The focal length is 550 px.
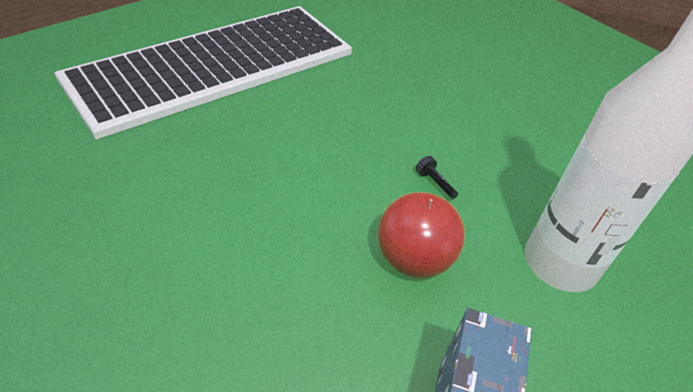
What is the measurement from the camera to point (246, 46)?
0.739 meters

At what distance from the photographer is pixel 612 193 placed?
43.6cm

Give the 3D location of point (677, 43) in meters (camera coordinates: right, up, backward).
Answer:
(0.226, 0.104, -0.374)

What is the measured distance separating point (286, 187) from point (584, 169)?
0.967ft

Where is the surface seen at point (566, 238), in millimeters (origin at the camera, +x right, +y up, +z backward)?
(196, -37, -489)

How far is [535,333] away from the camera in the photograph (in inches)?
19.43

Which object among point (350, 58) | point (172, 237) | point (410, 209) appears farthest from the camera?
point (350, 58)

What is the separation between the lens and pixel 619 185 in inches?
16.90

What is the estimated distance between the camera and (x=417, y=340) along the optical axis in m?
0.477

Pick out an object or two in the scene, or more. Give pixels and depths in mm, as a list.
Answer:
- bolt (430, 170): 606 mm
- keyboard (196, 69): 691 mm

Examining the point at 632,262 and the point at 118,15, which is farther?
the point at 118,15

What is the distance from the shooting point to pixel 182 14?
81.1cm

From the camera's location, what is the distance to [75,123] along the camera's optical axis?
626mm

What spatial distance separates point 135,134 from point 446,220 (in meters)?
0.368

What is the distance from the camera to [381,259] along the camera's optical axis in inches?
21.04

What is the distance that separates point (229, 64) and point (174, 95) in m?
0.090

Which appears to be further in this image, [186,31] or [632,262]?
[186,31]

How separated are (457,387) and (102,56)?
2.021 ft
